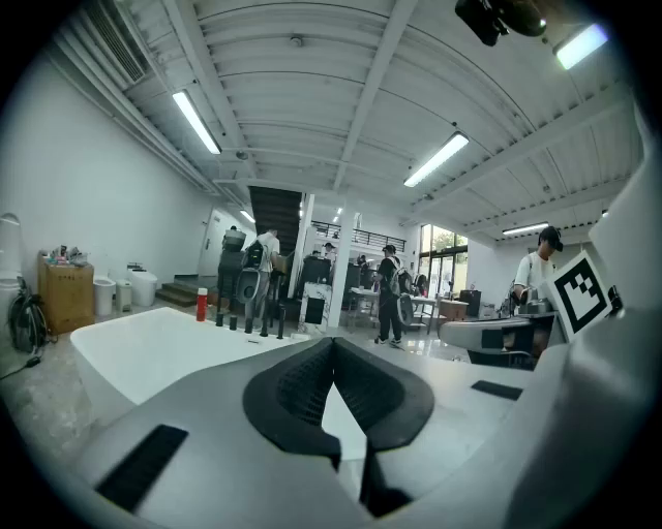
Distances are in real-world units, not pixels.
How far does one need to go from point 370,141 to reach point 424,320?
472.6 centimetres

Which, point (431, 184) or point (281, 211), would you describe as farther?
point (281, 211)

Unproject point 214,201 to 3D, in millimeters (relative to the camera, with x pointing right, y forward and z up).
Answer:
(-3874, 4279, 1958)

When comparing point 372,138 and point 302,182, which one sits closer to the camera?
point 372,138

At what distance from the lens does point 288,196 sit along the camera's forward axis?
13.249 feet

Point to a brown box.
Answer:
(65, 297)

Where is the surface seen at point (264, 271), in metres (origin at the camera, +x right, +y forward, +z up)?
(-1.113, 2.455, -0.169)

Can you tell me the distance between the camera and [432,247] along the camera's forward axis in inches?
329.51

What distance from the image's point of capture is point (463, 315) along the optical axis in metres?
3.520

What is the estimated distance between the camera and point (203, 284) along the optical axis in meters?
3.659

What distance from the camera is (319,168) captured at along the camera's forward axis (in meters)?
3.106

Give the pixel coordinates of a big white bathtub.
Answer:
(134,356)

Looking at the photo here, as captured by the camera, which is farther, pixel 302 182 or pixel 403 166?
pixel 302 182

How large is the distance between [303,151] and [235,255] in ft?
8.809

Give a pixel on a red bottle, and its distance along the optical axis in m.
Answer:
[202, 304], 0.924 m

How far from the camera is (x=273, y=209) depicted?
4.345 meters

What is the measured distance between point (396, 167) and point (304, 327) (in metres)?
3.501

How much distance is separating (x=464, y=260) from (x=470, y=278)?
3.480 ft

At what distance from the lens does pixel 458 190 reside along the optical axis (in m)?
2.454

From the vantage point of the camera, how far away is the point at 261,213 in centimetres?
444.6
